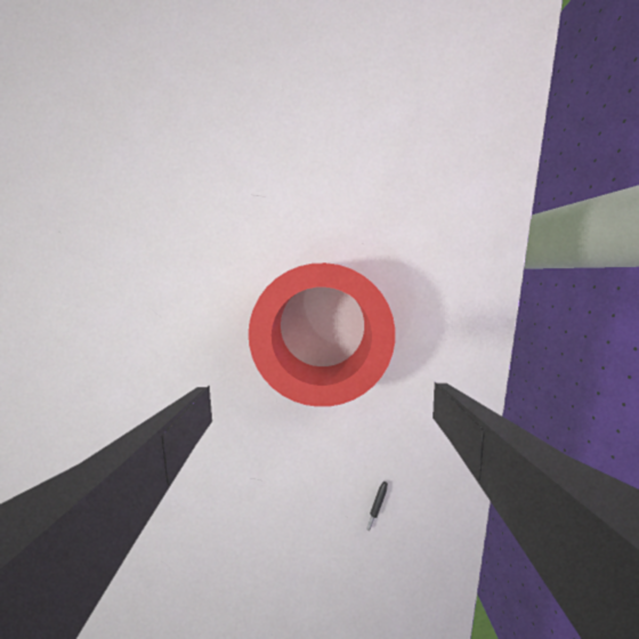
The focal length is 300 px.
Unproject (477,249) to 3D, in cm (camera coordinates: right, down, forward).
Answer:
(13.7, -6.1, 26.1)

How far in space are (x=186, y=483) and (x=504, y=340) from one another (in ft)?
1.101

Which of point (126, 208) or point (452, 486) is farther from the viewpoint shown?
point (452, 486)

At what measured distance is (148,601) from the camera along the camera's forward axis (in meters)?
0.326

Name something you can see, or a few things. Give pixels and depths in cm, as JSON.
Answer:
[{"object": "plug", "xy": [378, 503], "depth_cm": 29.2}]

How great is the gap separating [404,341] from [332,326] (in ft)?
0.220

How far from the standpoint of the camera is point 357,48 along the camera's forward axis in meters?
0.239

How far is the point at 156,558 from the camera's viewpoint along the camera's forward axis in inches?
12.47

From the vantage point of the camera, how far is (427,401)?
0.283m

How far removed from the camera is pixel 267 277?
269 mm

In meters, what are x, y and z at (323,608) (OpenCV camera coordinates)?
(0.004, 0.309, 0.322)

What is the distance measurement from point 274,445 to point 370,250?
20.6 cm

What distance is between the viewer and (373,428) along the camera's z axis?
0.948ft

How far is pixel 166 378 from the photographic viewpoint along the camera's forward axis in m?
0.286

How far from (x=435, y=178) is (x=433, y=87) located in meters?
0.070

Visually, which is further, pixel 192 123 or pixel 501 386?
pixel 501 386

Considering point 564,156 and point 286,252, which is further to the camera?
point 564,156

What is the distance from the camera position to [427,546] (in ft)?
1.008
